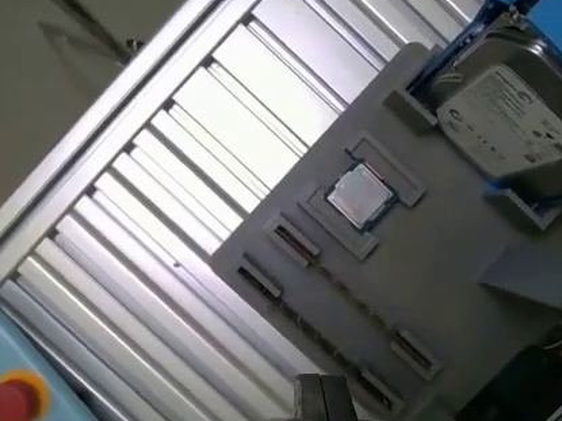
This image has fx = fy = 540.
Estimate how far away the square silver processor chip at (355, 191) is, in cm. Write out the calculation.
Real span ≈ 3.6 cm
Opposite edges: (341, 177), (380, 216)
Span in pixels = √((380 − 341)² + (216 − 177)²) = 55 px
Depth = focal length × real span / span in pixels = 540 × 3.6 / 55 = 35.3 cm
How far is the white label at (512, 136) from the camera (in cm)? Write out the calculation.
Real span ≈ 5.9 cm
Opposite edges: (465, 86), (539, 165)
Span in pixels = √((539 − 465)² + (165 − 86)²) = 108 px
Depth = focal length × real span / span in pixels = 540 × 5.9 / 108 = 29.5 cm
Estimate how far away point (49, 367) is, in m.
0.346
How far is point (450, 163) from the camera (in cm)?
35.6
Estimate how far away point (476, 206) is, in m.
0.359
